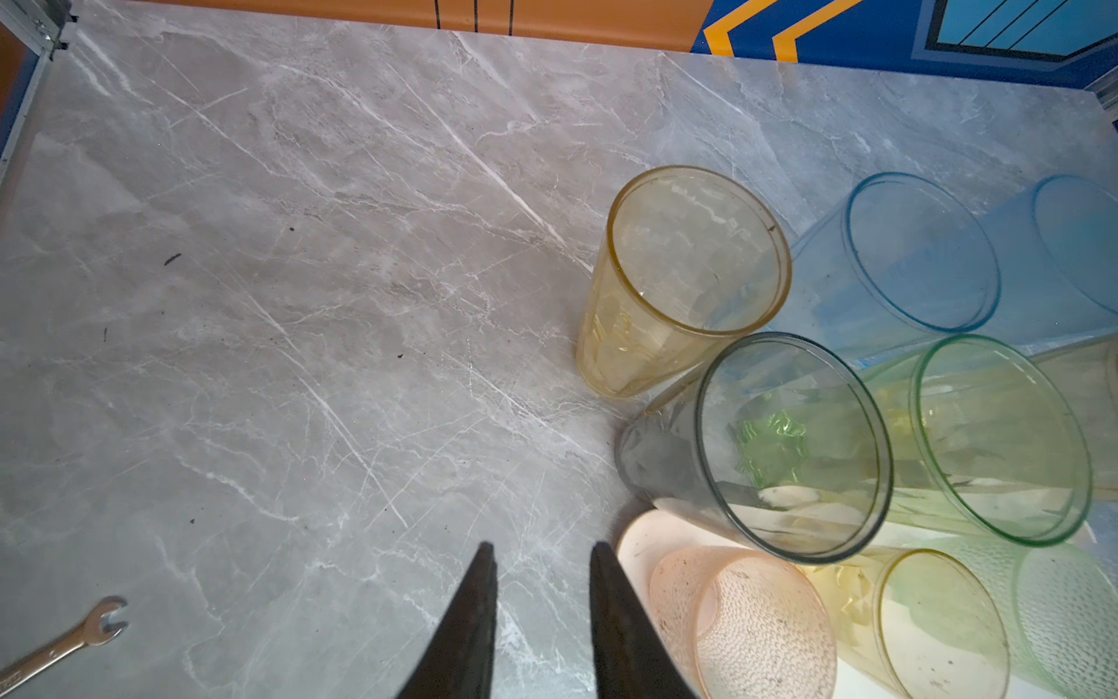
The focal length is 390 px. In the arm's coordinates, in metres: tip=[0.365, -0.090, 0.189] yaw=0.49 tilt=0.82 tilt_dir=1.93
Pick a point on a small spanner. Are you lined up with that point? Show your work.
Small spanner: at (91, 632)
Where the gripper would land if it went straight down: (504, 521)
Error right in the picture ≈ -0.222 m
Error up in the picture ≈ -0.049 m
Picture right, in the arm's axes = (cos(yaw), sin(yaw)) = (cos(0.49), sin(0.49)) = (0.882, 0.471)
Picture up, in the arm's axes = (-sin(yaw), cos(yaw)) = (-0.471, 0.882)
Move = error right × picture right + error up × picture up = -0.222 × (0.882, 0.471) + (-0.049) × (-0.471, 0.882) = (-0.173, -0.148) m
Goal = tip + move = (0.365, -0.090) + (-0.173, -0.148) = (0.192, -0.238) m
Length of the move = √((-0.173)² + (-0.148)²) = 0.228 m
Lined up (within 0.02 m)? 0.228 ≥ 0.02, so no
